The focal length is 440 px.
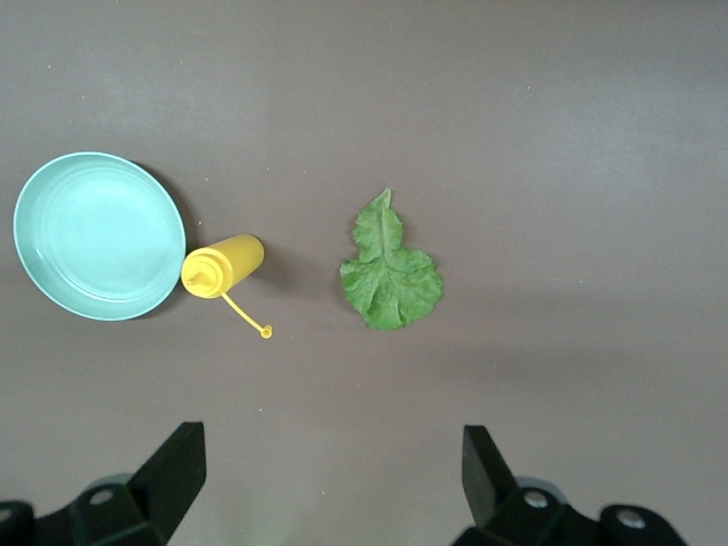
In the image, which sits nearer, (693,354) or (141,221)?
(141,221)

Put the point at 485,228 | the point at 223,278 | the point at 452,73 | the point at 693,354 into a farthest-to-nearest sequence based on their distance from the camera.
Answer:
the point at 693,354 → the point at 485,228 → the point at 452,73 → the point at 223,278

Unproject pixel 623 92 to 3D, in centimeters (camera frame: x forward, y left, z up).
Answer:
(50.5, -29.7, 21.1)

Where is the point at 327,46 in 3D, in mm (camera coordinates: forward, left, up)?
(492, 45, 258)

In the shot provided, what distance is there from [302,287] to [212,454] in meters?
0.270

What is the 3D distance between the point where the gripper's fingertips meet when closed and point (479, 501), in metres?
0.058

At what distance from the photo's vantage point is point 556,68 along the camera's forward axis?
499mm

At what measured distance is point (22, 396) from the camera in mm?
580

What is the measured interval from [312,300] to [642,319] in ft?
1.392

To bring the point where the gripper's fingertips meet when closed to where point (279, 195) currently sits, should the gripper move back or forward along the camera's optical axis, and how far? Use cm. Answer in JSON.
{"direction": "forward", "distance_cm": 36.4}

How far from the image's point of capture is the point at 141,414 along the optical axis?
0.587m

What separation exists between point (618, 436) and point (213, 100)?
678 mm

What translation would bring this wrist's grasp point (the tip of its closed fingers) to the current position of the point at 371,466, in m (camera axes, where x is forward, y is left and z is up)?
(0.442, -0.017, -0.205)

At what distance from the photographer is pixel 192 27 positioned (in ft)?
1.600

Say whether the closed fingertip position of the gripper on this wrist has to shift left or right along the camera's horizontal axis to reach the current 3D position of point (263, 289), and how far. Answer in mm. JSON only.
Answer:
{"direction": "left", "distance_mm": 119}

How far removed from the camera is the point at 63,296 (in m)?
0.532

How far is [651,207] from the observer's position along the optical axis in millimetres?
533

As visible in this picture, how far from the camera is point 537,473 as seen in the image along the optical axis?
0.610m

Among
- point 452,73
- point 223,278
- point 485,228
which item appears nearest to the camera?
point 223,278

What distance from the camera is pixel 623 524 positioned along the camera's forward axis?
93 mm

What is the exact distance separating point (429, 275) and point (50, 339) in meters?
0.493

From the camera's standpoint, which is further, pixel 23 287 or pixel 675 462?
pixel 675 462

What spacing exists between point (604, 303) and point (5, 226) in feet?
2.467

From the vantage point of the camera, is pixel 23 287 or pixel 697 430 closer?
pixel 23 287

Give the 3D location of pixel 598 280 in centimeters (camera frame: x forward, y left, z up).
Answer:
(55.2, -29.2, -0.7)

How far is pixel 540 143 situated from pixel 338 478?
510 millimetres

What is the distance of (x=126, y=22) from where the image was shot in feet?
1.594
